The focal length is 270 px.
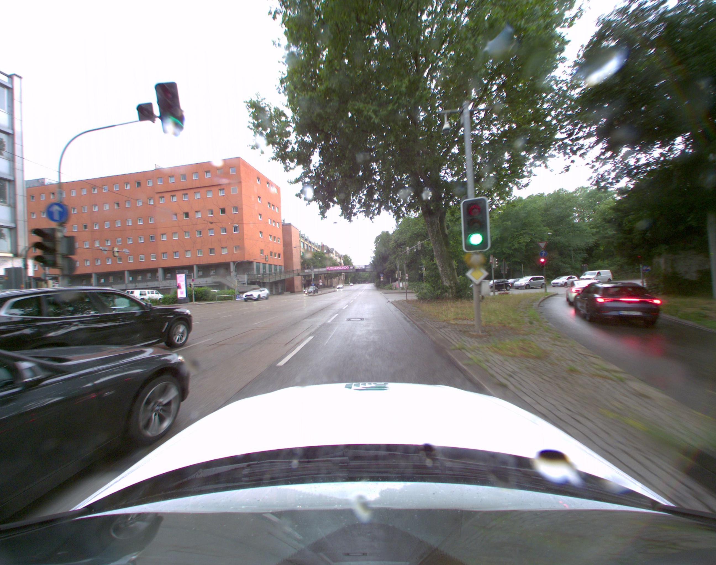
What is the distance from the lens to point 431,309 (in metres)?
12.4

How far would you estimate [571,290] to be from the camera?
15.5 meters

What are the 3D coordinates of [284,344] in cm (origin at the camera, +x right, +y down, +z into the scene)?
(-207, 165, 706)

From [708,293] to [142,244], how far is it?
7836cm

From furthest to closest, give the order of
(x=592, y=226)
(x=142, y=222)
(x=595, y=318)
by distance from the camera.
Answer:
(x=592, y=226) > (x=142, y=222) > (x=595, y=318)

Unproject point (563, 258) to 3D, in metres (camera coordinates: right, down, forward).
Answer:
(40.93, -4.62, 54.56)

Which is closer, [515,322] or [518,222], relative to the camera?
[515,322]

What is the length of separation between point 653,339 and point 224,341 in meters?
11.6

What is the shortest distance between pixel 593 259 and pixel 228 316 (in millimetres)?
76406

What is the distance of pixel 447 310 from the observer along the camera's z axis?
12150 millimetres

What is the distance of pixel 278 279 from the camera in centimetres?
5925

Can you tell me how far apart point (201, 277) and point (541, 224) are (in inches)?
2803

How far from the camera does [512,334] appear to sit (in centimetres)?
689

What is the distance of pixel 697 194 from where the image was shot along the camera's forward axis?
12.5 metres

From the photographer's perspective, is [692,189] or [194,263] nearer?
[692,189]

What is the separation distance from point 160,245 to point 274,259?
75.3 feet

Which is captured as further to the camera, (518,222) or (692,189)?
(518,222)

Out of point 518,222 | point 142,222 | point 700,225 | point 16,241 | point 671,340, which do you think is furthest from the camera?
point 142,222

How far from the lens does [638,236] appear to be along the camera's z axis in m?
17.0

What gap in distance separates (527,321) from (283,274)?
58181 millimetres

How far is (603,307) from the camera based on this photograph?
9.11 m

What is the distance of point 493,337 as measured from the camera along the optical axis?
5641 mm

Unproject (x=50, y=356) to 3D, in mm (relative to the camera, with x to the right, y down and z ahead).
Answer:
(-2764, 661, 2369)
